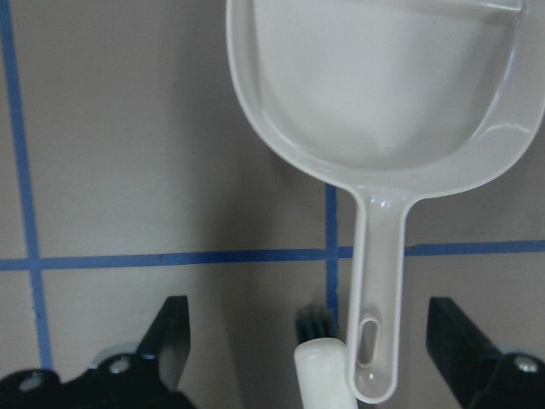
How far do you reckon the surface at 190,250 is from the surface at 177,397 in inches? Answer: 8.5 inches
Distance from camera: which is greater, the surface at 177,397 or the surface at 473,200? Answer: the surface at 473,200
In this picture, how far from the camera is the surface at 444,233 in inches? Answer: 12.5 inches
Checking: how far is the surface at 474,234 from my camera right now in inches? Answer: 12.6 inches
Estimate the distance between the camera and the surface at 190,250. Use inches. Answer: 12.1 inches
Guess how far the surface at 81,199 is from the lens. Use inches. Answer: 11.8 inches
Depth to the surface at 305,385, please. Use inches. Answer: 10.7 inches
